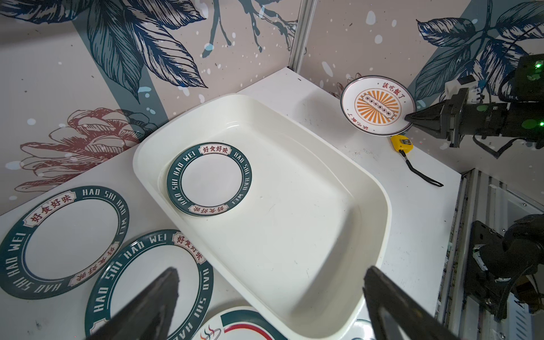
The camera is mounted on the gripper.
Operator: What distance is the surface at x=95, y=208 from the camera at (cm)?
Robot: 36.9 centimetres
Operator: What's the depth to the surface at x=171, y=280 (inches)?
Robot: 3.5 inches
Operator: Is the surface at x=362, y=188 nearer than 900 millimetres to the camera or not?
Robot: yep
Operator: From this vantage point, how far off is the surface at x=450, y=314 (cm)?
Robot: 36.8 centimetres
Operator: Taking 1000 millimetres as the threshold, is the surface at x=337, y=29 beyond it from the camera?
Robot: nope
